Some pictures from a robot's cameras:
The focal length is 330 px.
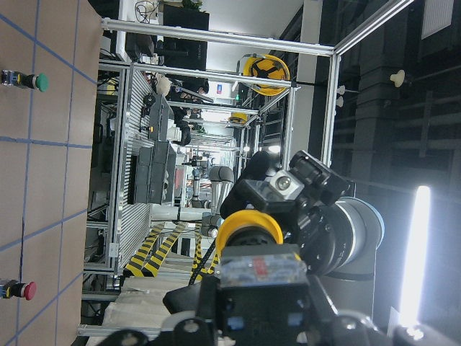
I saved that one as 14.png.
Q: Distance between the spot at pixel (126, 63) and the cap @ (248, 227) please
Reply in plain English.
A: My estimate is 172.3 cm.
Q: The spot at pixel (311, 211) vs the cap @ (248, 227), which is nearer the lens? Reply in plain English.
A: Pretty sure it's the cap @ (248, 227).
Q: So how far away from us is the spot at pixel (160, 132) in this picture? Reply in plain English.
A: The depth is 227.3 cm.
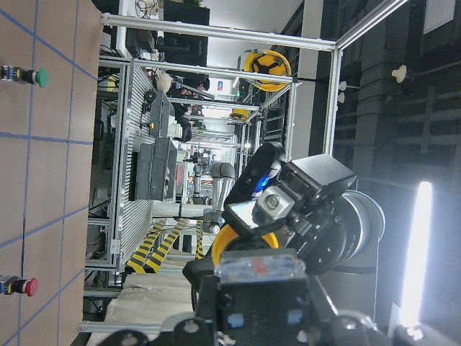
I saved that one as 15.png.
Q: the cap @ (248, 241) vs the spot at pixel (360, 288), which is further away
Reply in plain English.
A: That's the spot at pixel (360, 288).
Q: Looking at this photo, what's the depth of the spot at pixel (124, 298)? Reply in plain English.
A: About 216.6 cm from the camera.
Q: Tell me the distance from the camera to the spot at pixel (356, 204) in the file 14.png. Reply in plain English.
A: Depth: 37.4 cm.
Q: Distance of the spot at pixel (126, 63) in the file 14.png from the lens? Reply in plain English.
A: I'd say 170.1 cm.
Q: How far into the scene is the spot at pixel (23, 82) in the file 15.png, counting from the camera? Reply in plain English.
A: Roughly 70.3 cm from the viewpoint.
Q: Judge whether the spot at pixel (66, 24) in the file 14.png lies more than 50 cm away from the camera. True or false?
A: True.
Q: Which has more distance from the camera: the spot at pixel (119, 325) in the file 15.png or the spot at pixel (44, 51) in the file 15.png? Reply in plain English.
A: I think the spot at pixel (119, 325) in the file 15.png.
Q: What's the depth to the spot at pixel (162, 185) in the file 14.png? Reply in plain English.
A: The depth is 209.4 cm.
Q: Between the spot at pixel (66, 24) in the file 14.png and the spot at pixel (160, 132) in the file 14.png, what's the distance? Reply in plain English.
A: It's about 133.4 cm.
